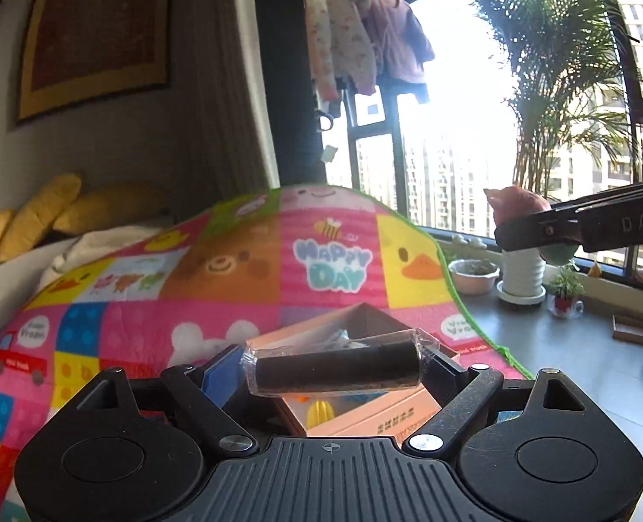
Prompt: How far away does the black roll sit from the point where this was shot, in centimetres? Just the number. It may not be in the frame, in which case answer "NOT_FOUND".
Response: 12.1

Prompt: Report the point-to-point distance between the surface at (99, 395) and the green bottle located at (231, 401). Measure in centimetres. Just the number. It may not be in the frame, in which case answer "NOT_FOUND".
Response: NOT_FOUND

Prompt: Give the depth of the surface at (181, 139) relative to the camera. Measure in centimetres. Just the number.
Response: 109.7

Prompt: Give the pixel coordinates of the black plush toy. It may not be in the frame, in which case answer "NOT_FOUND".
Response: NOT_FOUND

Prompt: Can you measure the surface at (596, 314) to the surface at (409, 127), in centimetres? Just the number.
Response: 200.3

